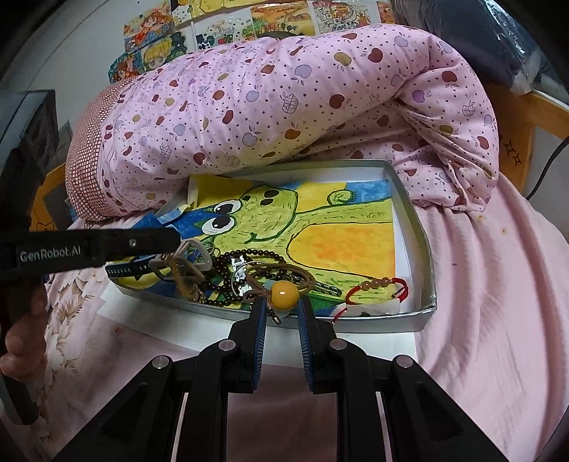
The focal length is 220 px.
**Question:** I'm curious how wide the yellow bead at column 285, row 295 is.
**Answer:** 1.6 cm

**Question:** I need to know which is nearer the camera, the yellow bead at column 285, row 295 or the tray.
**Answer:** the yellow bead

